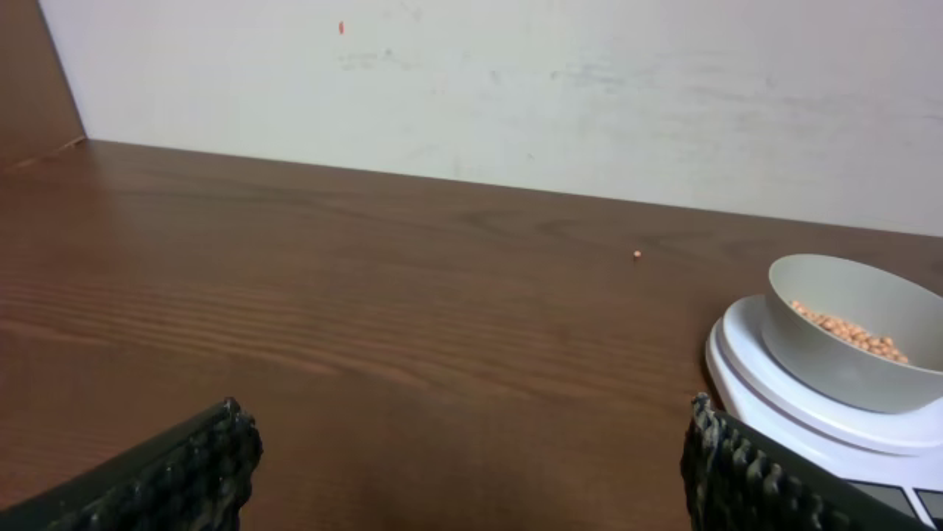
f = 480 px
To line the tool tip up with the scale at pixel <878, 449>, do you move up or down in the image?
down
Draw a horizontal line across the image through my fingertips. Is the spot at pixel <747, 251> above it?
yes
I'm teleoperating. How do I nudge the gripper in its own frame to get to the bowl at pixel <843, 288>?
right: 26.7 cm, down: 9.3 cm and forward: 23.1 cm
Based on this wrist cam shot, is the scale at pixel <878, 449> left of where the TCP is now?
no
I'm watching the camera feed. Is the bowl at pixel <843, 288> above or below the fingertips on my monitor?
above
